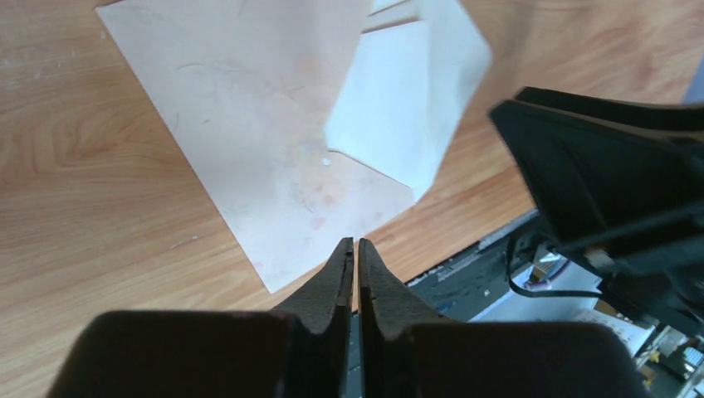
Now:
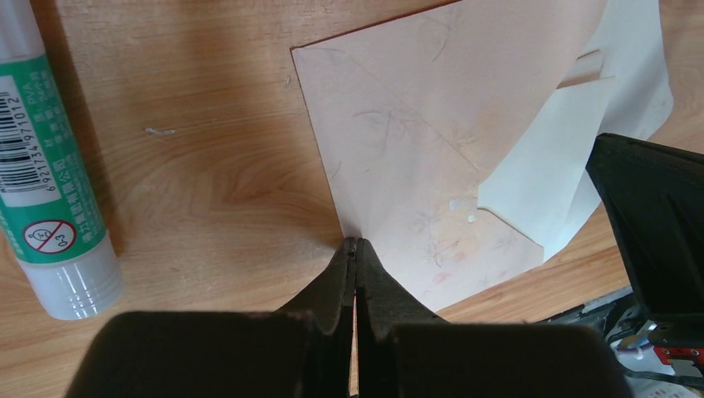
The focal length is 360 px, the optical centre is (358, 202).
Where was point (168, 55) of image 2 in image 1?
out of view
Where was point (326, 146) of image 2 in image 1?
[160, 96]
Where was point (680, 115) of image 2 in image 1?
[494, 54]
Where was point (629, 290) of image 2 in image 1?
[518, 223]
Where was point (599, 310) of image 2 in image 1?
[496, 245]
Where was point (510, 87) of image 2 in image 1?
[320, 33]
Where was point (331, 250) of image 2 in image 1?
[199, 201]
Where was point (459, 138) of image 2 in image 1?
[289, 82]
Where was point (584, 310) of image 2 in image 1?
[481, 246]
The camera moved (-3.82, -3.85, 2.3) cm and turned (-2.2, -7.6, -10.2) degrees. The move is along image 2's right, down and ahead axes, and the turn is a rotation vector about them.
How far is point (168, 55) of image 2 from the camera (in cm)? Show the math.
In image 1: out of view, so can't triangulate
Depth by eye ≈ 8.9 cm
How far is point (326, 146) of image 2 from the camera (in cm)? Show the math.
In image 1: (160, 96)
Lens distortion: small
Without the rotation = (160, 96) rotated by (2.2, 7.6, 10.2) degrees = (237, 59)
Parallax in x = 237 - 326 = -89 px
Pixels from centre = 237 - 358 = -121 px
Depth = (focal length × move right - pixels from centre × move ahead) / parallax = (360 × (-3.82) - (-121) × 2.3) / (-89) = (-1375.2 - (-278.3)) / (-89) = -1096.9 / (-89) = 12.3 cm
